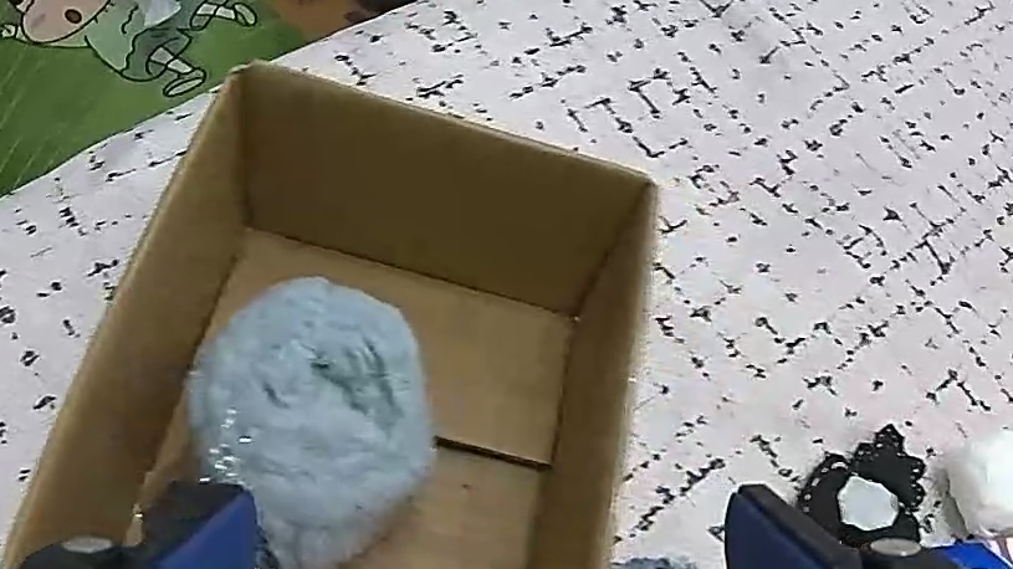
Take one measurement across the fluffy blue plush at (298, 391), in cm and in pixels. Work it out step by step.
Real size ~ 7.7 cm
Endpoints: (238, 313), (392, 511)
Apparent size = sqrt((392 - 238)**2 + (511 - 313)**2) = 251 px
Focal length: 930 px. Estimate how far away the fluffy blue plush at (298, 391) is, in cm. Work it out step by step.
Distance from the camera = focal length * real size / apparent size = 930 * 7.7 / 251 = 28.5 cm
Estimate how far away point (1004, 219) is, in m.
0.472
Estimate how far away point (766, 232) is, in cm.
42.8
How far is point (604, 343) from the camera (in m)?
0.307
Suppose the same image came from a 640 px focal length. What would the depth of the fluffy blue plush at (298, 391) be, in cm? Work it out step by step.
Distance from the camera = focal length * real size / apparent size = 640 * 7.7 / 251 = 19.6 cm
